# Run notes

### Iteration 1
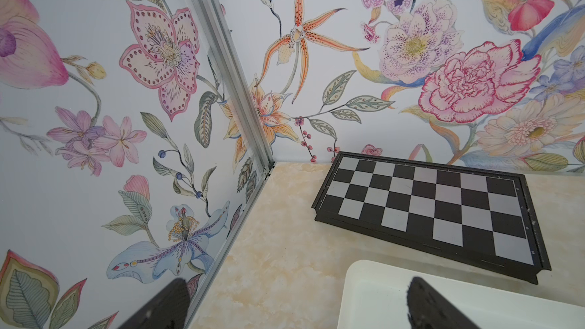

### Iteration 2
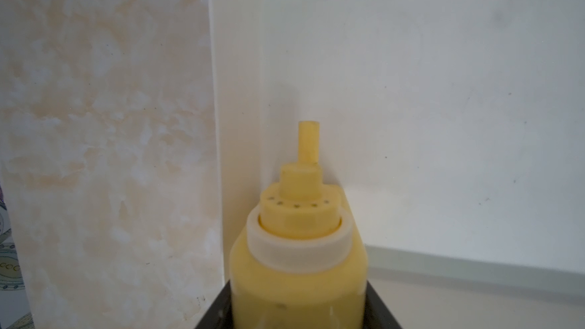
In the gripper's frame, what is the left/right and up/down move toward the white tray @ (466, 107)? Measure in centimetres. Right by 8.7 cm and up by 6.0 cm.
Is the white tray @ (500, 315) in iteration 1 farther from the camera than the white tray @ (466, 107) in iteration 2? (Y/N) Y.
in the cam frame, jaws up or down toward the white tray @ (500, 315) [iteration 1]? Down.
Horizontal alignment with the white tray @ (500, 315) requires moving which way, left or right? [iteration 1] Right.
